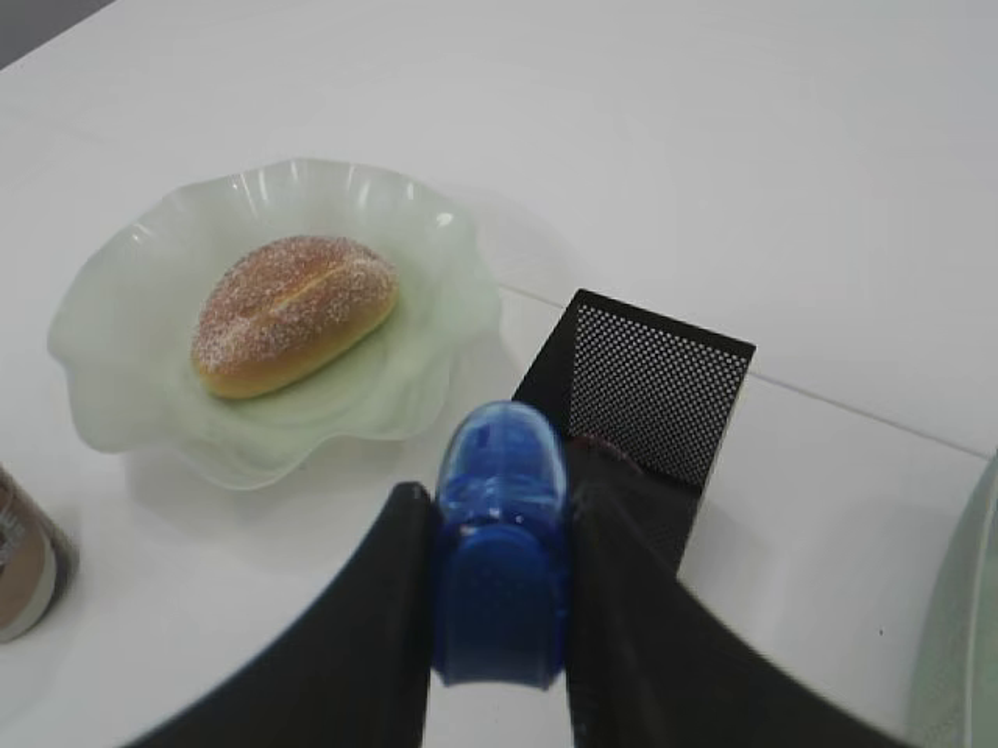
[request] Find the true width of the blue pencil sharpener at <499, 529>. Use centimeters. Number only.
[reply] 1.7
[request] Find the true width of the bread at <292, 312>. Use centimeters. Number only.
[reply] 6.8
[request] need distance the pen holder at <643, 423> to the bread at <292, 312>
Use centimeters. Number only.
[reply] 17.7
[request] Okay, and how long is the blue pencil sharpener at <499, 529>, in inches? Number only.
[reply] 1.7
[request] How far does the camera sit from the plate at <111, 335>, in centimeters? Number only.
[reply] 39.5
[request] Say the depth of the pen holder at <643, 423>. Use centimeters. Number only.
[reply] 34.0
